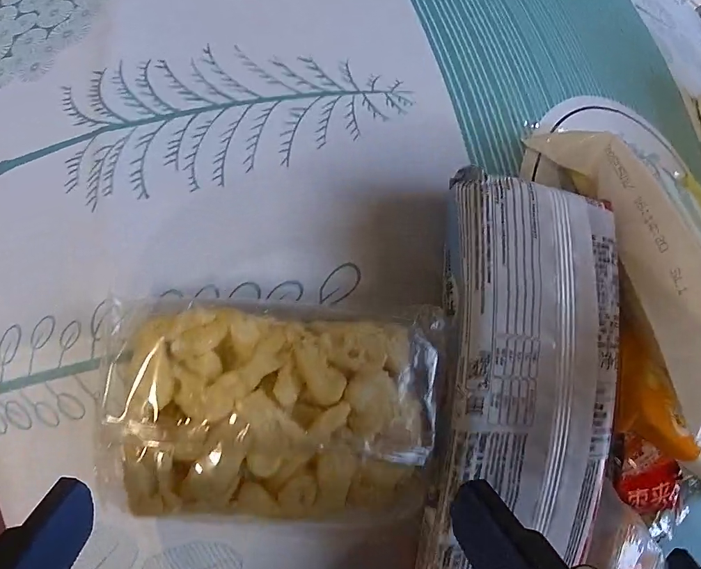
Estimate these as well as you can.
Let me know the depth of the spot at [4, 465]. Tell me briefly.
I'd say 9.8 centimeters.

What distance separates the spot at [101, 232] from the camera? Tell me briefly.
Around 11.7 centimeters.

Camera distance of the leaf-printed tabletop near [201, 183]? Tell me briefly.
12.6 centimeters.

